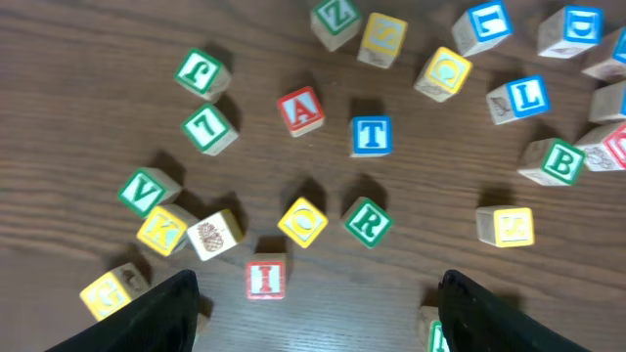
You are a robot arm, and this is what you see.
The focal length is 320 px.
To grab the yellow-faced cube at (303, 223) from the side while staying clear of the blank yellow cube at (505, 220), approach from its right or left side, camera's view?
left
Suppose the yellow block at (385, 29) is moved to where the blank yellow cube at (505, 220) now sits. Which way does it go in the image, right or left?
right
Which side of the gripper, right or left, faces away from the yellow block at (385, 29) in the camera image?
left
